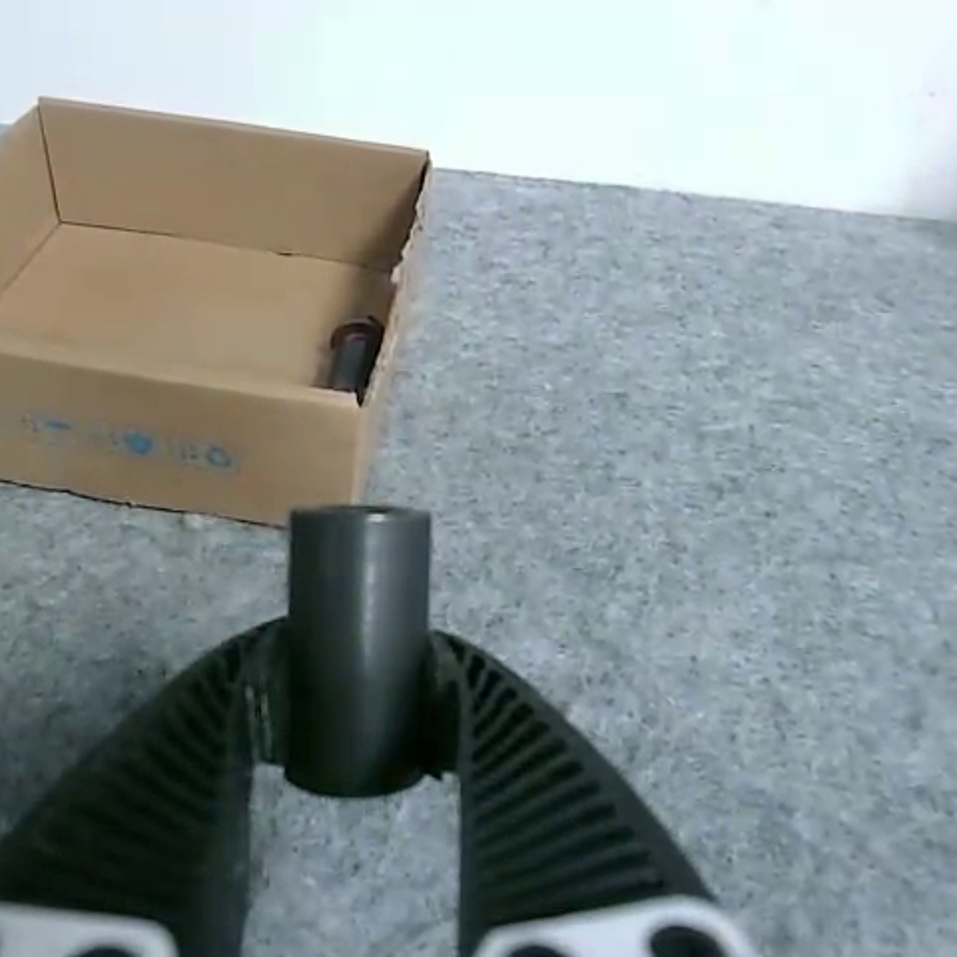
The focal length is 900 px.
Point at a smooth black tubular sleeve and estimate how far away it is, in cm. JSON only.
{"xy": [361, 557], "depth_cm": 11.9}
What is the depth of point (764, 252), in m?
0.399
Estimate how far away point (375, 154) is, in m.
0.333
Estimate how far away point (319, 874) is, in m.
0.193
